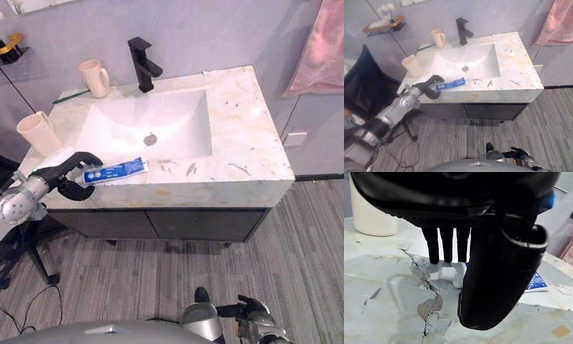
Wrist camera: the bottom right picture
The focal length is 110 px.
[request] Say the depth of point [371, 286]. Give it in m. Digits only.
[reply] 0.113
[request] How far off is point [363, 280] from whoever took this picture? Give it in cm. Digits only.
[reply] 10.9
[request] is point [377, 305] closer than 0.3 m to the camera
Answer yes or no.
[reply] Yes
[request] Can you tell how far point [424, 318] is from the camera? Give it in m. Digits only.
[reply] 0.139
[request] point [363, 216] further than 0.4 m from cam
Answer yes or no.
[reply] No
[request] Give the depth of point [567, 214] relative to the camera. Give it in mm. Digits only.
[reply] 585
